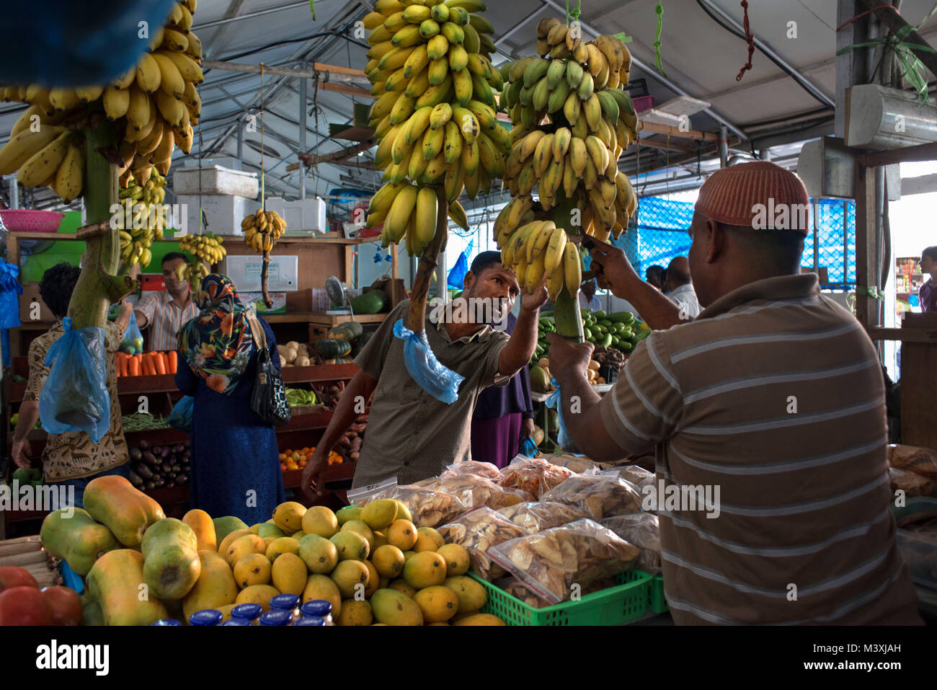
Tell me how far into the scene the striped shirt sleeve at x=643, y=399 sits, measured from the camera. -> About 163 cm.
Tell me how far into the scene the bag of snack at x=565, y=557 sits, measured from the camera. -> About 180 cm.
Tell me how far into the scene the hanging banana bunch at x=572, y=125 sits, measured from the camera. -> About 186 cm.
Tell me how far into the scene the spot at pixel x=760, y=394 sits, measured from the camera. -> About 158 cm.
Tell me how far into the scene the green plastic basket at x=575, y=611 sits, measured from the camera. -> About 175 cm.
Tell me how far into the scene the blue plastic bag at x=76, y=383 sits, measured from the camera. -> About 200 cm.
